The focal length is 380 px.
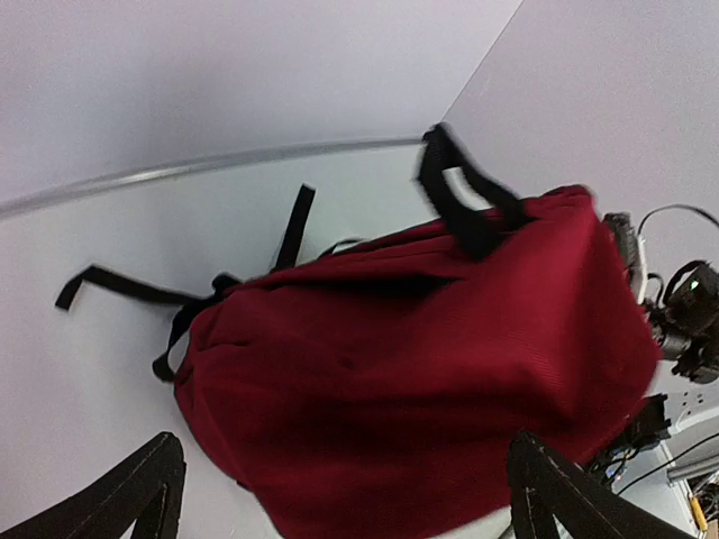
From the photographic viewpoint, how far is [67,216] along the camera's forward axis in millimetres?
455

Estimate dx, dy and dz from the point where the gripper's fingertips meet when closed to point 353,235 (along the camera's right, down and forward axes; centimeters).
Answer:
(0.5, -9.7, 54.8)

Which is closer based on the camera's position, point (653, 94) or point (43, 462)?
point (43, 462)

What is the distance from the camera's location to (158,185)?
0.550 meters

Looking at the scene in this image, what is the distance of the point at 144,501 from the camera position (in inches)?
2.71

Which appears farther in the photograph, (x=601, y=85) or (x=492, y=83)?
(x=492, y=83)

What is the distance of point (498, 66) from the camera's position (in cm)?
74.5

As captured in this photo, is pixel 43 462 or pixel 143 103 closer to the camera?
pixel 43 462

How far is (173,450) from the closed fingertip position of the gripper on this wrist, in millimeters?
48

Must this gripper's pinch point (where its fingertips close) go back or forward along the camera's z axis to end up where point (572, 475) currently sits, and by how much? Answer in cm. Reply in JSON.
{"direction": "back", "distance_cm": 2.8}

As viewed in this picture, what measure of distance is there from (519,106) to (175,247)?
737 mm

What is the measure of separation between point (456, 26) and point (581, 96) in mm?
287

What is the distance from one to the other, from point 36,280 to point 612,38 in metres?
1.031

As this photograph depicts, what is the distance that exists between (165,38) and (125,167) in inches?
8.86

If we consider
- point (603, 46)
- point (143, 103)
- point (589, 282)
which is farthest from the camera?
point (603, 46)

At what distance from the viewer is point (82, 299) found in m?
0.403

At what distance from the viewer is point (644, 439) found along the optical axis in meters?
0.499

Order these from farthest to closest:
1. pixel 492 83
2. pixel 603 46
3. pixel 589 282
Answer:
1. pixel 492 83
2. pixel 603 46
3. pixel 589 282

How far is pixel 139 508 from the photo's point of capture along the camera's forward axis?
66 millimetres

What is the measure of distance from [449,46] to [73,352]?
0.832 meters

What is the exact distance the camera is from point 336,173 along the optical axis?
28.31 inches

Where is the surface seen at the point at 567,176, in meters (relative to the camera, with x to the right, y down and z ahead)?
(0.456, -0.179, 0.698)

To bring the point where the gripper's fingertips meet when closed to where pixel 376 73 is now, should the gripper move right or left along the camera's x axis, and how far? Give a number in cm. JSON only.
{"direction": "right", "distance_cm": 5.1}

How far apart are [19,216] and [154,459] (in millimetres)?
575

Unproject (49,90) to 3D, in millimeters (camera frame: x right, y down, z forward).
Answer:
(-383, -220, 349)

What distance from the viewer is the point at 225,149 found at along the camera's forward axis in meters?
0.630

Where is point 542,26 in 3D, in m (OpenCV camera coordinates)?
(0.405, -0.497, 0.630)
